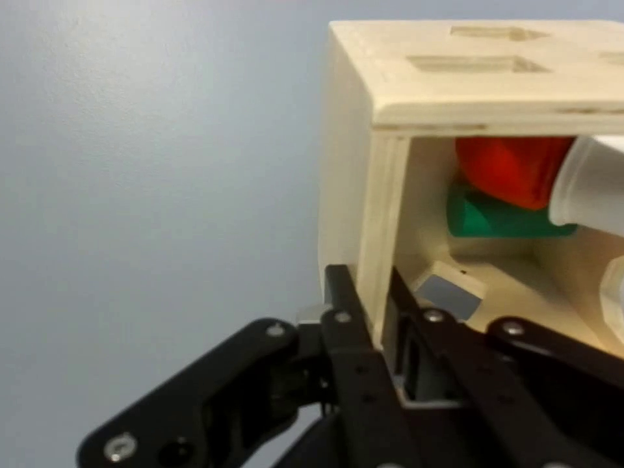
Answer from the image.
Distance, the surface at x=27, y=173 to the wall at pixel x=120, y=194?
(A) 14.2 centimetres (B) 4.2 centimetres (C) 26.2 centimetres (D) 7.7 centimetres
D
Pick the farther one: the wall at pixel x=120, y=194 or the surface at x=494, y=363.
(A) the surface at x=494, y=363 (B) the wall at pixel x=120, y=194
B
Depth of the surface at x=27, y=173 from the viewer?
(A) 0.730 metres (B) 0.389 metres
B
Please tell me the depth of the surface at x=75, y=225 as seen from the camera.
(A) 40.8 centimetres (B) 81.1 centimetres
A
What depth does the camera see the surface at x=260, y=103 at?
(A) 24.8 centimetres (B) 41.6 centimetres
B
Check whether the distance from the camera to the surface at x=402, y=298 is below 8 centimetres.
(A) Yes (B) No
B
